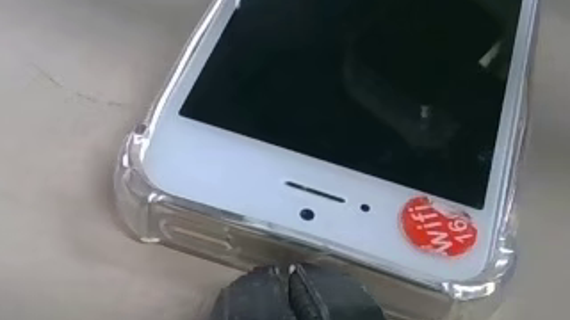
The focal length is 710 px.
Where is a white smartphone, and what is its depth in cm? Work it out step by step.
Position in the image: (341, 104)
Edge pixels: (210, 8), (525, 87)
Apparent span = √((525 - 210)² + (87 - 8)²) = 325 px
Physical span ≈ 6.0 cm
Distance from the camera = focal length · physical span / apparent span = 710 · 6.0 / 325 = 13.1 cm
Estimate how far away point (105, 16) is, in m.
0.139
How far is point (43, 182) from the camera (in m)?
0.115
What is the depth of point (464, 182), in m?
0.114
